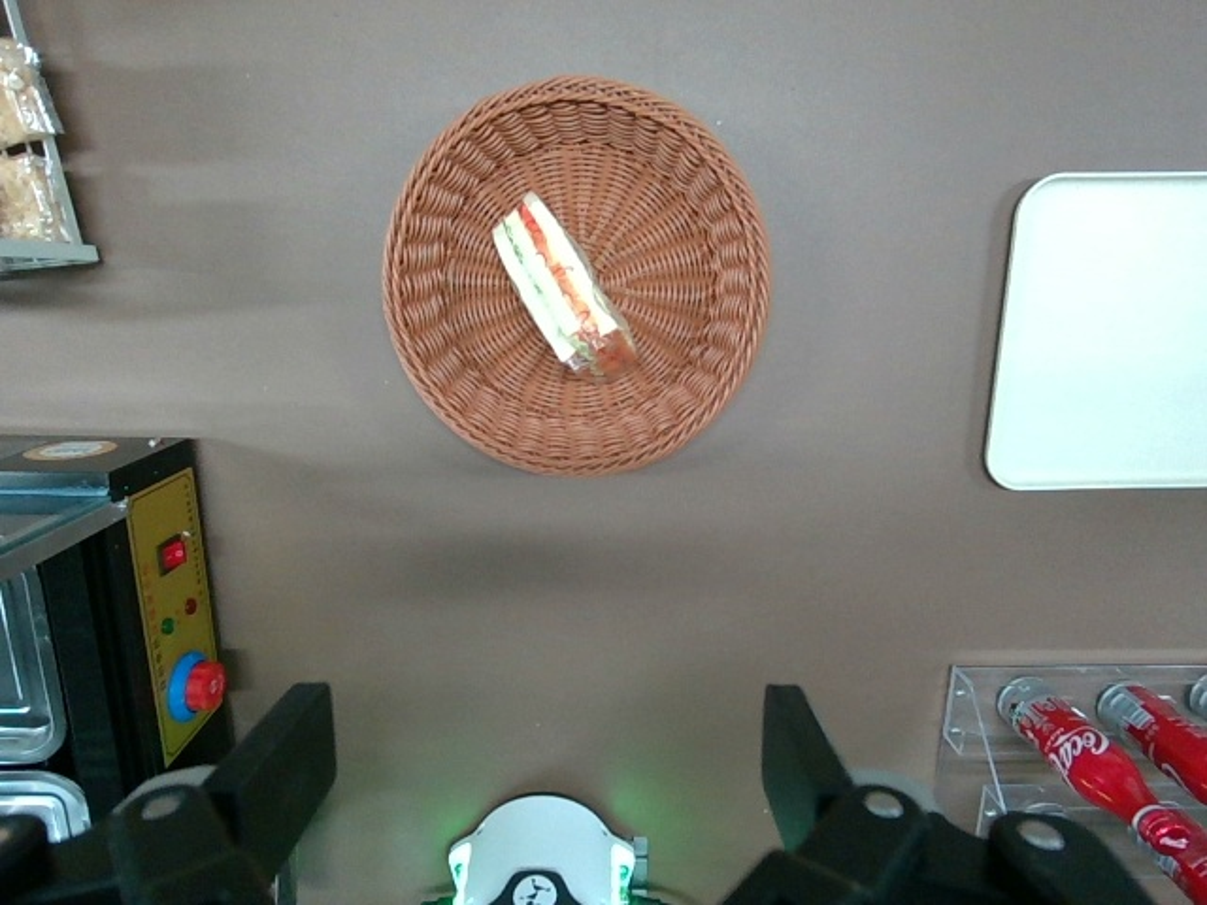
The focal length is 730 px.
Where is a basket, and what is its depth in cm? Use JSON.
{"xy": [634, 178], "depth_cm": 57.2}
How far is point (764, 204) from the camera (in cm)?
59.3
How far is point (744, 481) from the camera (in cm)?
65.3
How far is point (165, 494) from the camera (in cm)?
58.6
